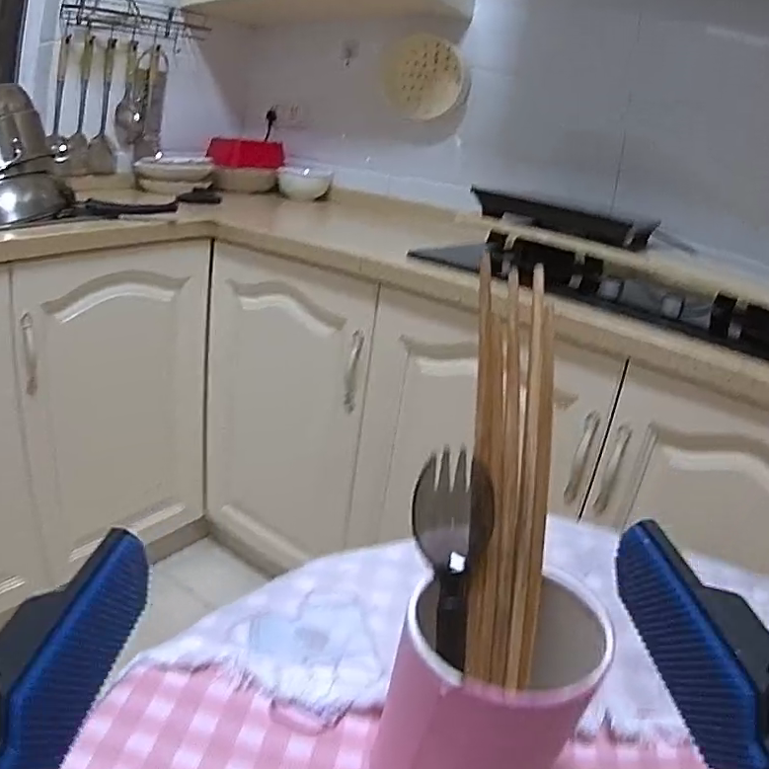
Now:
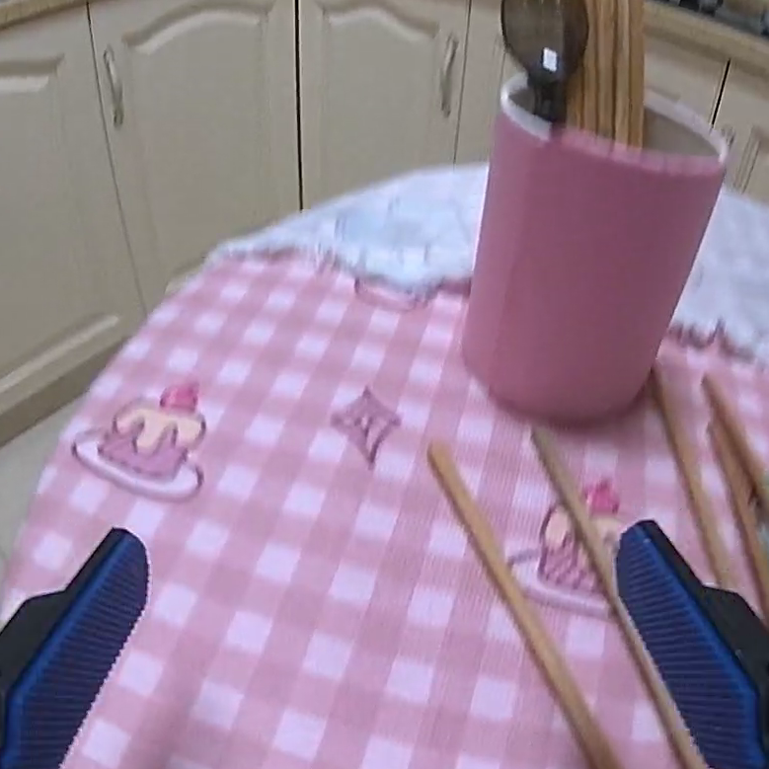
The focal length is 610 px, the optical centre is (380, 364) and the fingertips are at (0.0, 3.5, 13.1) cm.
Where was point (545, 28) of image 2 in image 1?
[449, 526]
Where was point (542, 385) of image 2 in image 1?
out of view
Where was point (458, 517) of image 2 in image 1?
out of view
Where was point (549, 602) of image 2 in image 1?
out of view
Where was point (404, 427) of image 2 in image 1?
out of view
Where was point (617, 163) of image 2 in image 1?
[509, 705]
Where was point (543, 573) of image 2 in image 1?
out of view
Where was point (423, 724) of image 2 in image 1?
out of view
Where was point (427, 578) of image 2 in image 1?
out of view
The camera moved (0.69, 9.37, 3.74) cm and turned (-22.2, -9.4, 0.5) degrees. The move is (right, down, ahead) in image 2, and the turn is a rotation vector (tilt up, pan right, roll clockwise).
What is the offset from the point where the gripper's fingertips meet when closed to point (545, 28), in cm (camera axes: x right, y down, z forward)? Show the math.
In image 1: (449, 526)
Lens distortion: too large to triangulate
Depth ≈ 19.1 cm
Right of the camera ≈ 6.0 cm
Down from the camera ≈ -12.2 cm
Offset = (right, down, depth) − fingertips = (6.0, -12.2, 19.1) − (0.0, 3.5, 13.1) = (6.0, -15.7, 6.0) cm
Is that point where the fingertips would close? no
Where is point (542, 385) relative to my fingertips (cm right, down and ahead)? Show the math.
In image 1: out of view, so can't triangulate
Depth ≈ 21.5 cm
Right of the camera = (x − centre x) × depth / focal length = (542 − 380) × 21.5 / 610 = 5.7 cm
Down from the camera = (y − centre y) × depth / focal length = (385 − 364) × 21.5 / 610 = 0.7 cm
Offset = (right, down, depth) − fingertips = (5.7, 0.7, 21.5) − (0.0, 3.5, 13.1) = (5.7, -2.8, 8.4) cm
Is that point where the fingertips would close? no
